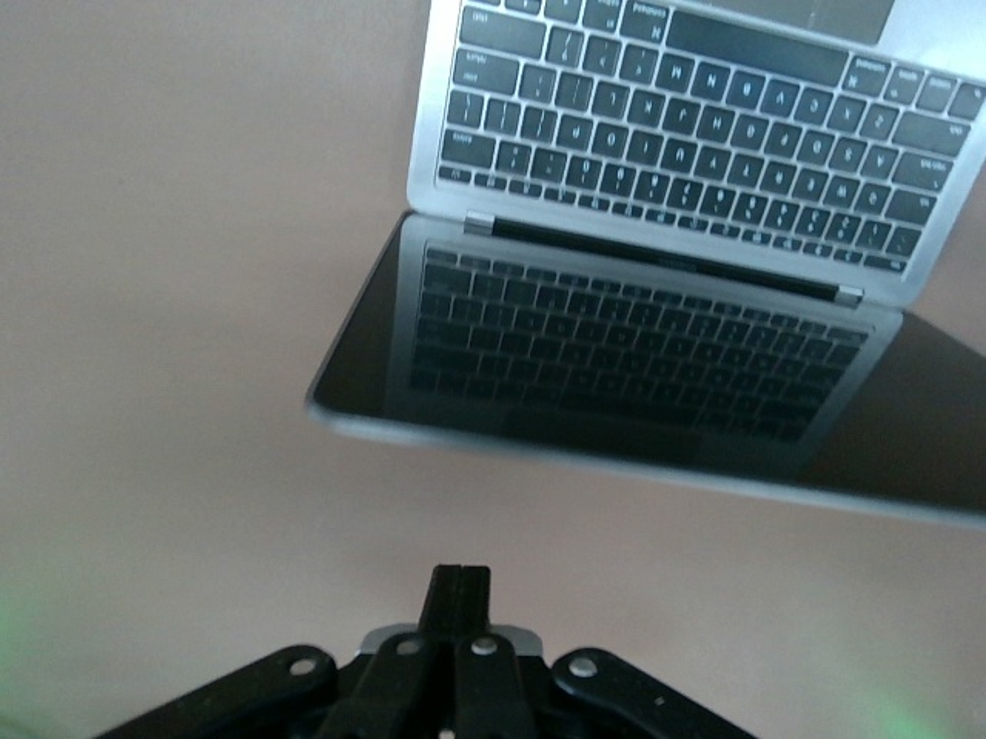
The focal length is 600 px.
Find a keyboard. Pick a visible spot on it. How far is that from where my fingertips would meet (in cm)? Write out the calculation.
Where the fingertips would meet: pixel (460, 601), depth ≈ 16.4 cm
Keyboard: pixel (644, 111), depth ≈ 30.2 cm
Ahead = object depth - fingertip depth = 30.2 - 16.4 = 13.8 cm
Right of the fingertips ≈ 8.5 cm
Down from the fingertips ≈ -19.7 cm
Total distance = sqrt(ahead^2 + right^2 + down^2) = sqrt(13.8^2 + 8.5^2 + (-19.7)^2) = 25.5 cm
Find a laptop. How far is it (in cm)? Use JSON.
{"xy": [593, 288], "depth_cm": 27.7}
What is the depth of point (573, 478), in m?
0.394
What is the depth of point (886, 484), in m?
0.169
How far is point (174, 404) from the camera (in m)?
0.362
